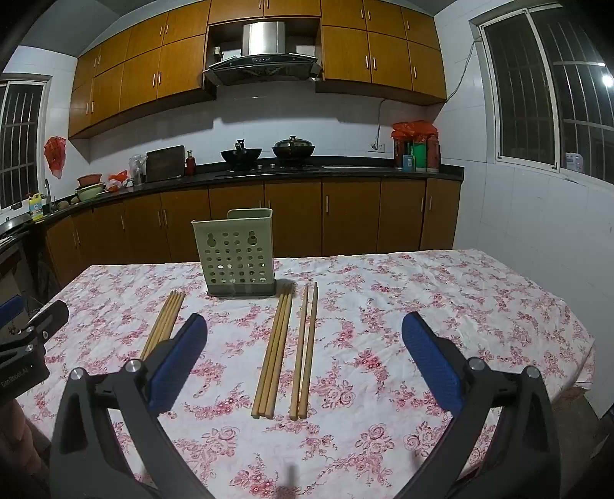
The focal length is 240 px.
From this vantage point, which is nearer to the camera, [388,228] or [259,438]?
[259,438]

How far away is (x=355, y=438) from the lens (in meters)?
0.169

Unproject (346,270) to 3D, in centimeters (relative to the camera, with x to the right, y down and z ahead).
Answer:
(8.9, 4.3, 50.9)

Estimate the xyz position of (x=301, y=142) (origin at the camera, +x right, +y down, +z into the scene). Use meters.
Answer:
(-0.033, -0.778, 1.579)

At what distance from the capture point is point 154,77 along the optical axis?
120.9 centimetres

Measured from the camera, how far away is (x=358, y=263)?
1.759 feet

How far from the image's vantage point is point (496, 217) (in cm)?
124.2

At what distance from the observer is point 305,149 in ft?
5.266

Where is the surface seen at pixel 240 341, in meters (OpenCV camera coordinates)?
(-0.090, 0.126, 0.304)

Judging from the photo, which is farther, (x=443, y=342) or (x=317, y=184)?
(x=317, y=184)

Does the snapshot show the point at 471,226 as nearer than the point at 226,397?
No

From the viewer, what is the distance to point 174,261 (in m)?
1.598

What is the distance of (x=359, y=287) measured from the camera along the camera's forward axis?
44.1 cm

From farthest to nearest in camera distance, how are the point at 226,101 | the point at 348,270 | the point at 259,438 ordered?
the point at 226,101 → the point at 348,270 → the point at 259,438

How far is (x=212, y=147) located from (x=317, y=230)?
1215 millimetres

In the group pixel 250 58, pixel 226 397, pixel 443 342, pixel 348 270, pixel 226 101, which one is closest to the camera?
pixel 443 342

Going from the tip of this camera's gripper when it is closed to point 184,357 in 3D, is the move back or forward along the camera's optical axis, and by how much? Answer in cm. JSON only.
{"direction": "back", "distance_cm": 4.5}

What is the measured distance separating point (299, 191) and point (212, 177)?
2.051 ft

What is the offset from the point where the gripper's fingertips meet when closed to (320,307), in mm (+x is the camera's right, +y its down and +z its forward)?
(24, 58, 253)

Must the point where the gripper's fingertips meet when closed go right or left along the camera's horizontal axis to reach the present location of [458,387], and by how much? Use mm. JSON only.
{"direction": "right", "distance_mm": 52}

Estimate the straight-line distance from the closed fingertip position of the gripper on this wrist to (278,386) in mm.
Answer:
161

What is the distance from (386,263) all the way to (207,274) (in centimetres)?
39.2

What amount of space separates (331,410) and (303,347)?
0.104 m

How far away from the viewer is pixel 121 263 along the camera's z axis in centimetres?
155.5

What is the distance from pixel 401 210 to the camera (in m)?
1.621

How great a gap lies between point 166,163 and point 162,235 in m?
0.765

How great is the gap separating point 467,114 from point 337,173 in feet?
4.050
